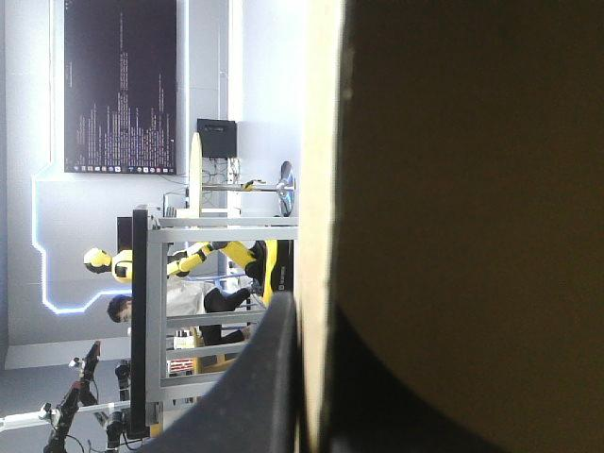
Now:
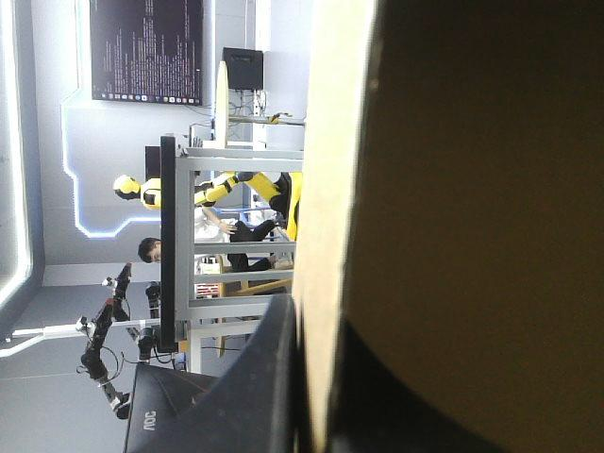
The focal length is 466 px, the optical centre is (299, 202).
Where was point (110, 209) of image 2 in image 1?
[80, 283]
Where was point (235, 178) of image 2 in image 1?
[210, 247]
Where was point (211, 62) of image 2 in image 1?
[185, 133]
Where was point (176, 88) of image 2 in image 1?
[150, 158]
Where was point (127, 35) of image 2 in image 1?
[102, 109]
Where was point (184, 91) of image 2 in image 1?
[158, 161]
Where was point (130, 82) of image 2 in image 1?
[104, 154]
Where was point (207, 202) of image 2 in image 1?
[180, 272]
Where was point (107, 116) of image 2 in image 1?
[79, 188]
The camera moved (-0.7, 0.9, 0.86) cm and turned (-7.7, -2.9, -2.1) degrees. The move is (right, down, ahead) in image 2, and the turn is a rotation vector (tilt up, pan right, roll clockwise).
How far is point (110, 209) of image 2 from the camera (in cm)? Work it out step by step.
Match in image 1: (80, 283)
Lens distortion: small
Without the rotation = (80, 283) rotated by (7.7, 2.9, 2.1) degrees = (109, 211)
Parallax in y = 211 - 209 = 2 px, too small to triangulate
Estimated depth: about 318.5 cm
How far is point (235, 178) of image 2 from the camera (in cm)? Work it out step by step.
Match in image 1: (210, 247)
Lens distortion: small
Without the rotation = (210, 247) rotated by (7.7, 2.9, 2.1) degrees = (234, 181)
Parallax in y = 181 - 178 = 3 px, too small to triangulate
Estimated depth: about 219.2 cm
